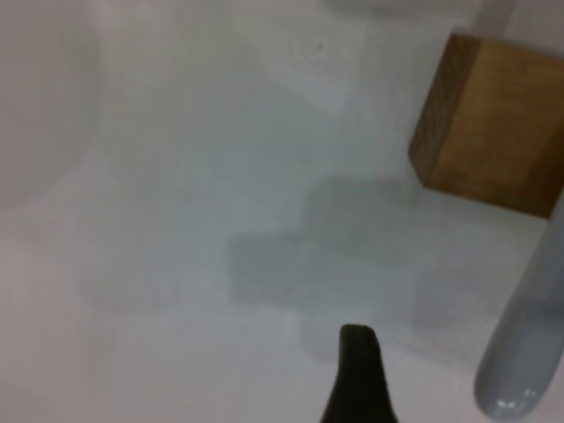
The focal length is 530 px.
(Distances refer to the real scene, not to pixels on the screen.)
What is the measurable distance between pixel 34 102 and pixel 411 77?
121mm

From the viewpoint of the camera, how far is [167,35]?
0.166 meters

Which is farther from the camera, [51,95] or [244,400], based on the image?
[244,400]

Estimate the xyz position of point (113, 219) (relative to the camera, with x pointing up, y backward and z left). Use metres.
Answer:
(-0.001, -0.190, 0.058)

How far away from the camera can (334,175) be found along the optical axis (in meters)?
0.176

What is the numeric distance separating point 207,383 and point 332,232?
0.080m

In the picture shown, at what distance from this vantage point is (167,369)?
209mm

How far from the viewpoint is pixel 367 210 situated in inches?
7.05

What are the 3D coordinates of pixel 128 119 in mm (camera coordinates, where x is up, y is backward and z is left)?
(32, -176, 49)

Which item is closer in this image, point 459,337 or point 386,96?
point 386,96

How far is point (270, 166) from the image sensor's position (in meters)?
0.177

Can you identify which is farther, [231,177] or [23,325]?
[23,325]

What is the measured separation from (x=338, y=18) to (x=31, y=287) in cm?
14.6

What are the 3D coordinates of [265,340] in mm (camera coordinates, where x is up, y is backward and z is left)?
(-46, -200, 4)

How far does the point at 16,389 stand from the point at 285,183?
14.2 cm

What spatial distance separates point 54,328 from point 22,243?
1.40 inches

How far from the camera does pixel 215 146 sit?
177 mm

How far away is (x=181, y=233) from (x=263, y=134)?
46 mm

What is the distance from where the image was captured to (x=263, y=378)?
20.6cm

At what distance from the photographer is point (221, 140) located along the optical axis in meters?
0.176

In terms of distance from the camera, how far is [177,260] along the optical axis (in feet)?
0.631
